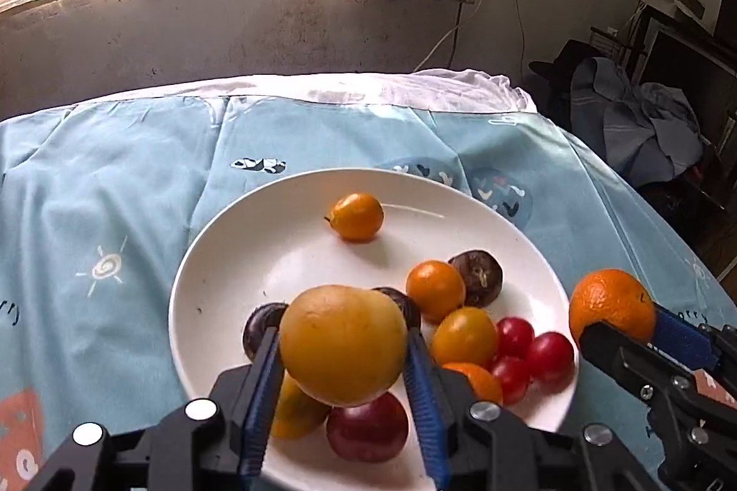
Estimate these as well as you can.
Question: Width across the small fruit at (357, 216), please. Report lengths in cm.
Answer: 3.7 cm

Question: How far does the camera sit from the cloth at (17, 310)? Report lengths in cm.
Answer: 19.5 cm

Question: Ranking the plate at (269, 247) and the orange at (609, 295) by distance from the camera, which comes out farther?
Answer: The plate

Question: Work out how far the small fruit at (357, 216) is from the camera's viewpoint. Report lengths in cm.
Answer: 27.7 cm

